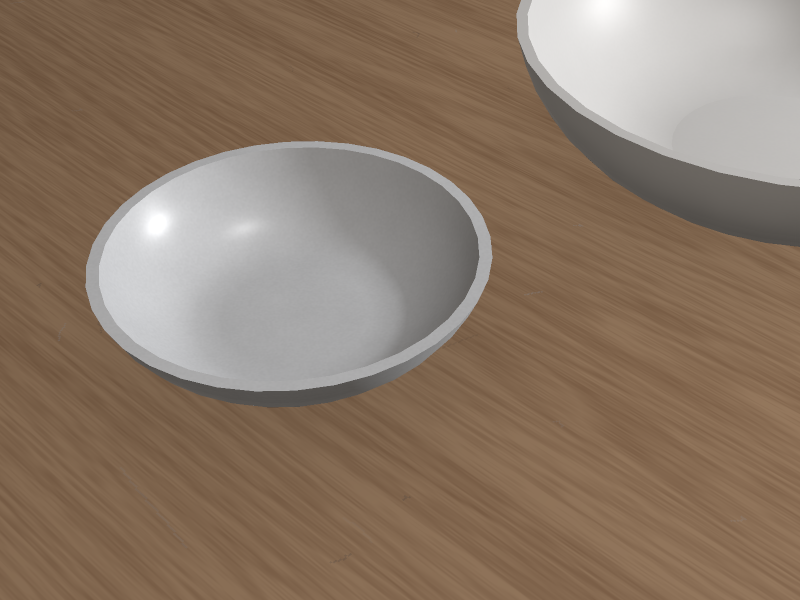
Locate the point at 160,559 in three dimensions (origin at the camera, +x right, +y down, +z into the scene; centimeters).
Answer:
(-4.8, 5.2, 25.5)

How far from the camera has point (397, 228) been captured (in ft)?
1.054

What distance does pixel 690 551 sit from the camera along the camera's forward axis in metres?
0.253

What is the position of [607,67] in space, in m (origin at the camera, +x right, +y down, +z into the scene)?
(0.062, -0.069, 0.374)

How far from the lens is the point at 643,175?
0.298 meters

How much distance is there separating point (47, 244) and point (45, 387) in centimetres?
5.7

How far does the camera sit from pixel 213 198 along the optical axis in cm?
32.4

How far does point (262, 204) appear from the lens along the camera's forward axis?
32.8cm

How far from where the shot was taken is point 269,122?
1.253ft

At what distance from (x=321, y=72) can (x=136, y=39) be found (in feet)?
0.224

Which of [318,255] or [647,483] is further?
[318,255]

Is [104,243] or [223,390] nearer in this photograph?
[223,390]

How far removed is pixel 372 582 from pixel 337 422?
0.045 m

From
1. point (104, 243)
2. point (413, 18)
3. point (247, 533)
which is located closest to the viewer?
point (247, 533)

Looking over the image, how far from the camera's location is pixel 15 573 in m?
0.253

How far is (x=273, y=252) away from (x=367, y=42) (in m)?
0.121

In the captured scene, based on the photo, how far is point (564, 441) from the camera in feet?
0.910
